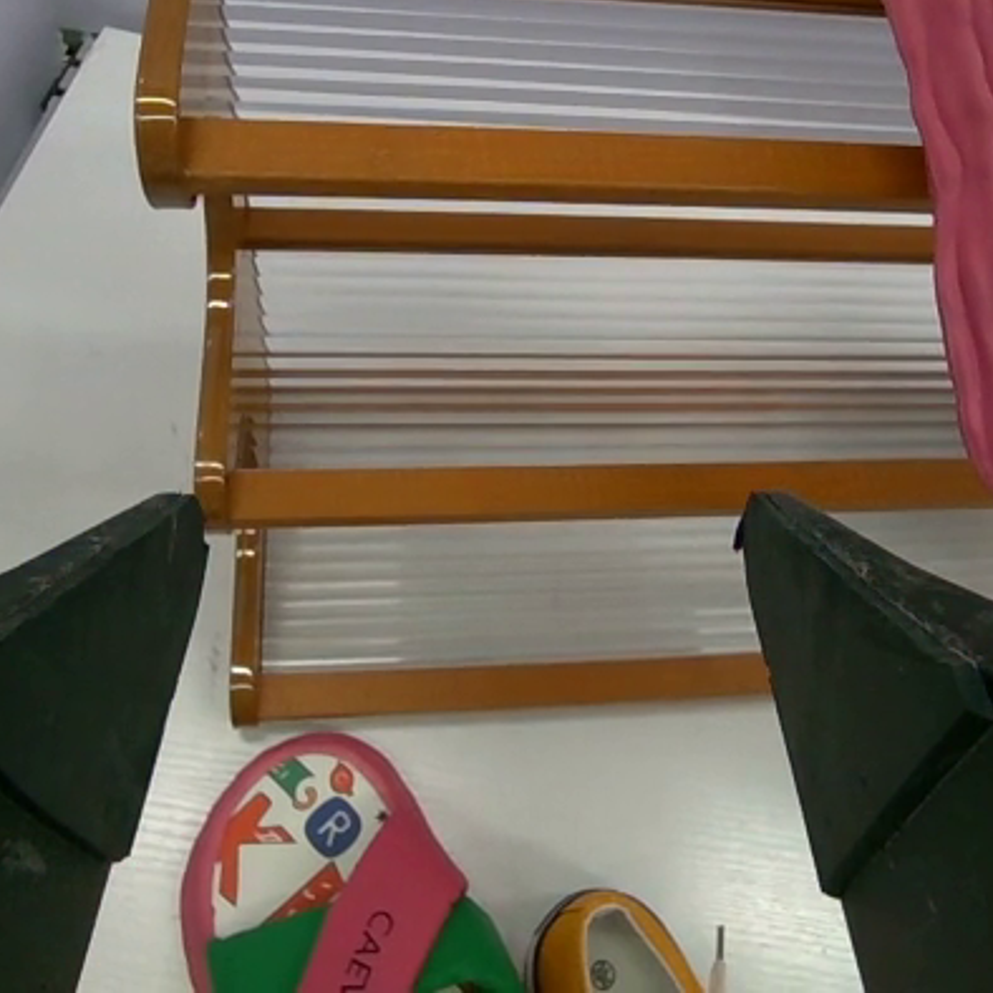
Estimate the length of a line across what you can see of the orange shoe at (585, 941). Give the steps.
True span ≈ 5.7 cm
Opposite edges: (535, 941), (674, 941)
Apparent span = 674 - 535 = 139 px
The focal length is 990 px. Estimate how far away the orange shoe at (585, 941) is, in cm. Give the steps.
Distance = focal length * true span / apparent span = 990 * 5.7 / 139 = 40.6 cm
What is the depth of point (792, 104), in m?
0.33
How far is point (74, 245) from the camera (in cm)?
58.6
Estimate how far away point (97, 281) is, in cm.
57.6
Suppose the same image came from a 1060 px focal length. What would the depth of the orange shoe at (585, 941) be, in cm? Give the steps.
Distance = focal length * true span / apparent span = 1060 * 5.7 / 139 = 43.5 cm
